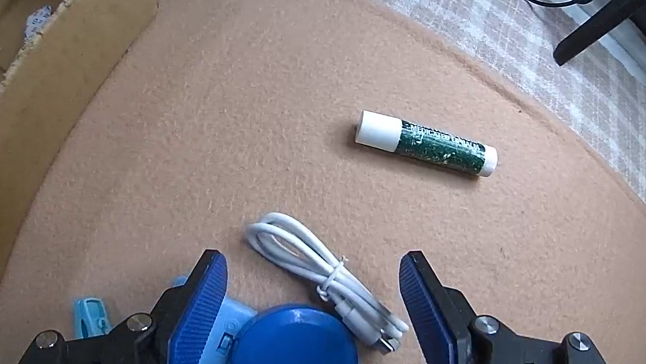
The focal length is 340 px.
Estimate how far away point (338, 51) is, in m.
0.176
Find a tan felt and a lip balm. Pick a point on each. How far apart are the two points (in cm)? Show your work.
Tan felt: pixel (255, 95), depth: about 16.3 cm
Lip balm: pixel (428, 144), depth: about 14.7 cm
Difference in the image plane: about 8.4 cm
Depth difference = 16.3 - 14.7 = 1.6 cm
Total distance = sqrt(difference in the image plane^2 + depth difference^2) = sqrt(8.4^2 + 1.6^2) = 8.6 cm
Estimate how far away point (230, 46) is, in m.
0.171
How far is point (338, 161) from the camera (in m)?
0.156
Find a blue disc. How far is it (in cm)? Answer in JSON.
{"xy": [293, 362], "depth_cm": 11.2}
